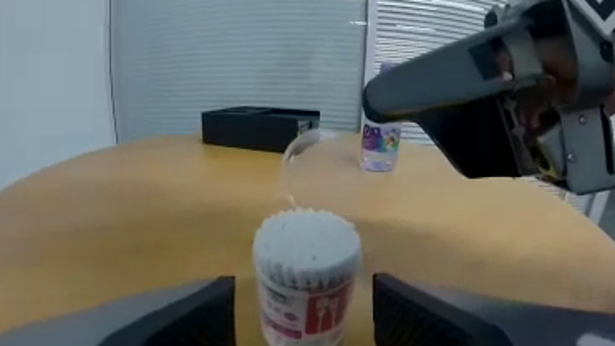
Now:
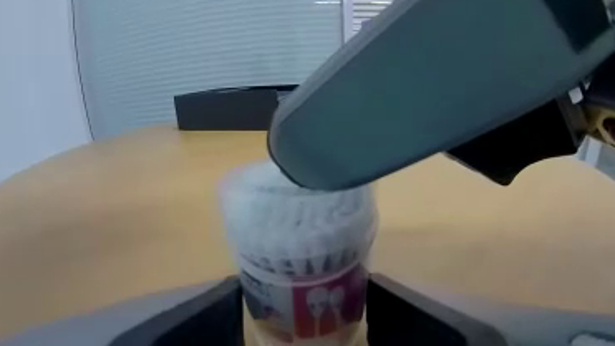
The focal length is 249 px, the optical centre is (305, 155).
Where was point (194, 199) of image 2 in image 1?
[218, 211]
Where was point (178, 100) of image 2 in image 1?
[205, 115]
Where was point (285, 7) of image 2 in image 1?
[312, 26]
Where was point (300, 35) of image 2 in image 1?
[324, 55]
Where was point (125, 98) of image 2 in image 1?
[152, 100]
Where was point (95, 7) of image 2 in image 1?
[129, 10]
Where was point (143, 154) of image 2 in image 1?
[169, 161]
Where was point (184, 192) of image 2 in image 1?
[209, 204]
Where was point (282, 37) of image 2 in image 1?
[307, 55]
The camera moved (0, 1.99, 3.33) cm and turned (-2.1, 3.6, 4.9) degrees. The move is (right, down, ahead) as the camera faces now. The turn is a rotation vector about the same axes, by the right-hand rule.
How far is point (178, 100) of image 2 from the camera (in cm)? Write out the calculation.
Same point in image 1: (205, 115)
Lens distortion: too large to triangulate
Estimated depth ≈ 53.5 cm
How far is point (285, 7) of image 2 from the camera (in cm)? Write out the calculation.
Same point in image 1: (312, 26)
Lens distortion: too large to triangulate
Estimated depth ≈ 79.2 cm
